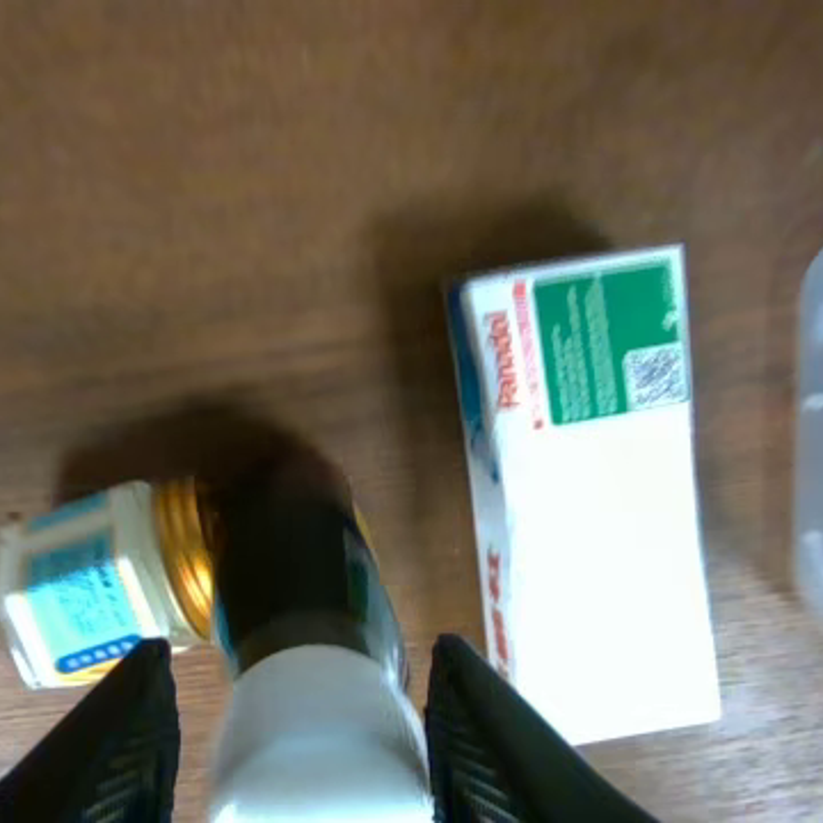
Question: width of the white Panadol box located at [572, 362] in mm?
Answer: 52 millimeters

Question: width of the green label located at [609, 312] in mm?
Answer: 33 millimeters

